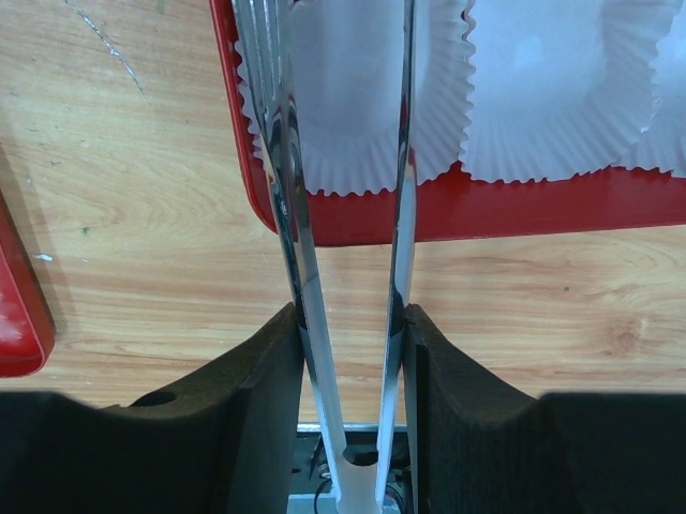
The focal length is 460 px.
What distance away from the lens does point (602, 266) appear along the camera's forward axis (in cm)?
23.5

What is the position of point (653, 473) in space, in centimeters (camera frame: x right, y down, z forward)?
(2.0, 1.4, 2.9)

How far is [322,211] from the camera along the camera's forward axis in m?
0.143

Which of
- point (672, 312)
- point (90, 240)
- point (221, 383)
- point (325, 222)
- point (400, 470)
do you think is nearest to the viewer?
point (221, 383)

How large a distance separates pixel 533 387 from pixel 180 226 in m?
0.256

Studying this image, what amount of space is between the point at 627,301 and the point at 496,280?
3.49 inches

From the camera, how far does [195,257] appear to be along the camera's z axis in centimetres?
21.1

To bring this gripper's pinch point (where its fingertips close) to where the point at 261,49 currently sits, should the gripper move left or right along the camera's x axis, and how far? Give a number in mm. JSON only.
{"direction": "left", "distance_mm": 22}

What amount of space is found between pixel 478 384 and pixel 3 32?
0.168 metres

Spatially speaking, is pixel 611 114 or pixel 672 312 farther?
pixel 672 312

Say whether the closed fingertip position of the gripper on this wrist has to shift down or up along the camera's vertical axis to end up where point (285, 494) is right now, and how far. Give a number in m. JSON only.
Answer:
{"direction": "down", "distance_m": 0.039}

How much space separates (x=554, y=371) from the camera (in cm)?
30.2

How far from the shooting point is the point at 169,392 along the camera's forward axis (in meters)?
0.079

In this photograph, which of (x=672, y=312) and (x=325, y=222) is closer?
(x=325, y=222)

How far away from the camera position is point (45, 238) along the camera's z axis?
19.8 centimetres

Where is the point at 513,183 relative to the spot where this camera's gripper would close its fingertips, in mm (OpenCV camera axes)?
(55, -44, 6)

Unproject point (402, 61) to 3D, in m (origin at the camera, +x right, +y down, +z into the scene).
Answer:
(0.020, -0.065, 0.152)

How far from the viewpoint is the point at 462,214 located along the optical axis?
143 mm

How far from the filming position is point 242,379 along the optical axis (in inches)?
3.40

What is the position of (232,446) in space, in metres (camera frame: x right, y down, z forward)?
(-0.017, 0.029, 0.071)

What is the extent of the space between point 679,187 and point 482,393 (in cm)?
12.9

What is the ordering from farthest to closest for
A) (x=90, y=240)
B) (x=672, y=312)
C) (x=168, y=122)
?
(x=672, y=312), (x=90, y=240), (x=168, y=122)

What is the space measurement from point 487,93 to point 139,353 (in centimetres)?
21.7

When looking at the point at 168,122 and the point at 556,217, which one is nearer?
the point at 556,217

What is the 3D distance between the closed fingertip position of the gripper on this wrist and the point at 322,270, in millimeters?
76

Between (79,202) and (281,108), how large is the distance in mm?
120

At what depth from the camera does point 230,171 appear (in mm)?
182
